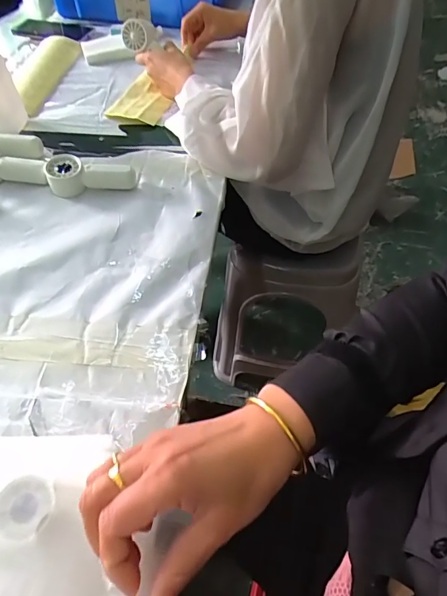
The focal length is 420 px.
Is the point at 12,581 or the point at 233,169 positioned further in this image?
the point at 233,169

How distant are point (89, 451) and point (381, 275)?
1269 mm

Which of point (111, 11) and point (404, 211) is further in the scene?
point (404, 211)

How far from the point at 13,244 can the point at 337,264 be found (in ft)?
1.910

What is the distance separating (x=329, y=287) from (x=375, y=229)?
767mm

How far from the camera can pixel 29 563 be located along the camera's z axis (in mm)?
269

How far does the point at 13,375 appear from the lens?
392mm

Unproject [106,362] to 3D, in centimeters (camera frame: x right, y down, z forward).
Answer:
(-11.1, 6.2, 40.0)

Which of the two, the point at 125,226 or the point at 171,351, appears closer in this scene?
the point at 171,351

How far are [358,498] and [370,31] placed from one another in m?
0.569

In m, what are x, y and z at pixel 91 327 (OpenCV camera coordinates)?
(-0.132, 0.030, 0.423)

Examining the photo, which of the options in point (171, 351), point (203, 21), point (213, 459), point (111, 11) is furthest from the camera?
point (111, 11)

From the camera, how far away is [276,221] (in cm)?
71.7

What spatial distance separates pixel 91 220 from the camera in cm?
52.2

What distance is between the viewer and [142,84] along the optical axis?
28.89 inches

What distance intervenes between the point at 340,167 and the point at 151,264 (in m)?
0.338

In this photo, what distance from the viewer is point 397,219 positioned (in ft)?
4.996

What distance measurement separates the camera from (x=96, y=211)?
0.532 meters

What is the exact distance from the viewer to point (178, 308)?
1.435ft

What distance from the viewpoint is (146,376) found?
0.392m

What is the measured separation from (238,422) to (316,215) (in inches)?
19.66

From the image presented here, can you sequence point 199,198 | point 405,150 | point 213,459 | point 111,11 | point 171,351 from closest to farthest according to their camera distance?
point 213,459
point 171,351
point 199,198
point 111,11
point 405,150

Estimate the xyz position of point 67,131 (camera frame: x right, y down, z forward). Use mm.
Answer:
(-244, -260, 658)
